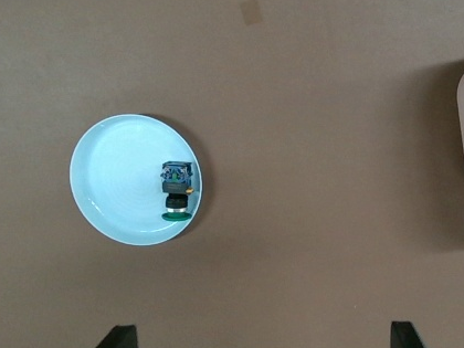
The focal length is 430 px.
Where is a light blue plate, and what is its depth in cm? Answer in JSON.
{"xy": [119, 156], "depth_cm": 59.7}
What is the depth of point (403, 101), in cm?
55.9
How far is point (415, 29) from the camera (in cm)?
54.0
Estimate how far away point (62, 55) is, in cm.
57.4
